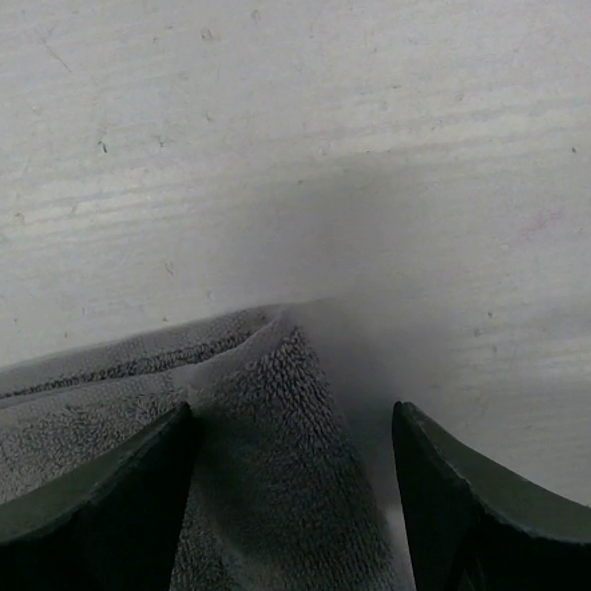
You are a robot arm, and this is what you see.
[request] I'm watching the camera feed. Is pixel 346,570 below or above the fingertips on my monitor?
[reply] below
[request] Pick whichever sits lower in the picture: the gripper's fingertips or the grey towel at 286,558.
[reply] the grey towel at 286,558
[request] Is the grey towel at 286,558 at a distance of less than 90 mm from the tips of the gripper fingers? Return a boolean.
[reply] true
